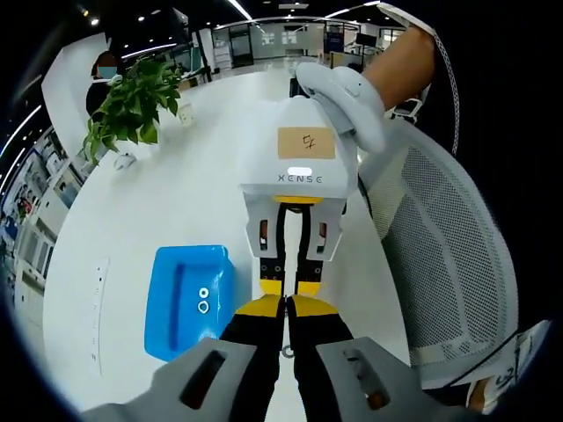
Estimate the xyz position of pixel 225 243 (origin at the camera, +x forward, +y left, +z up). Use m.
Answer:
(0.296, 0.099, -0.054)

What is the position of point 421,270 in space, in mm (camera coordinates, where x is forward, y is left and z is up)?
(233, -223, -96)

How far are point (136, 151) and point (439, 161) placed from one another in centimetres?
82.9

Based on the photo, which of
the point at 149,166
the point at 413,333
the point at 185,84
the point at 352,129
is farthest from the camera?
the point at 185,84

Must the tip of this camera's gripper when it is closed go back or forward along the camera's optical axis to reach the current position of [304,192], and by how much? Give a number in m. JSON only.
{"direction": "back", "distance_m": 0.032}

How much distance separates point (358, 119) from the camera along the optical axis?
79 mm

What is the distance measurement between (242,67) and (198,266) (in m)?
6.180

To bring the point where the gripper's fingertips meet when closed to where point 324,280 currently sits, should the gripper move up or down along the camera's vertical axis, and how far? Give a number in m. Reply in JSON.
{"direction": "down", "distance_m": 0.039}

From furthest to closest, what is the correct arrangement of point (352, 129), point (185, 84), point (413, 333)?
point (185, 84), point (413, 333), point (352, 129)

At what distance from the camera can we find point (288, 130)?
0.262 feet

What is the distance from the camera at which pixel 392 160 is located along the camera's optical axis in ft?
0.985

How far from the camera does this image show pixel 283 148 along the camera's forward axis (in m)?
0.080

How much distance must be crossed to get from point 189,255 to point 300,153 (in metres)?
0.241

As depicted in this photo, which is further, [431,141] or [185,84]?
[185,84]

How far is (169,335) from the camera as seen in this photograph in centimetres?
19.2

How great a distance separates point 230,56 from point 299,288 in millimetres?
6255

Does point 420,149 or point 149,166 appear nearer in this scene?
point 420,149

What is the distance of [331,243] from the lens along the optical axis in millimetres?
153

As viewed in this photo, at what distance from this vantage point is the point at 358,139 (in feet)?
0.295

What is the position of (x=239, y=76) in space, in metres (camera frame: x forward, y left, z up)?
(1.248, 0.389, 1.163)

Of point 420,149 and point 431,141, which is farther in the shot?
point 420,149

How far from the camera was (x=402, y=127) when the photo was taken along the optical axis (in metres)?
0.256

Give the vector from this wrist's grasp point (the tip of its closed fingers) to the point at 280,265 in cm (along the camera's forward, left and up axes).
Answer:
(4.4, 0.8, 1.2)

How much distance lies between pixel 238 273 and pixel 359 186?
0.923ft

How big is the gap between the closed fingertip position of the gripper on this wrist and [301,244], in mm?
59

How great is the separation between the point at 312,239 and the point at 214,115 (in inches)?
28.42

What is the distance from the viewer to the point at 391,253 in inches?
12.07
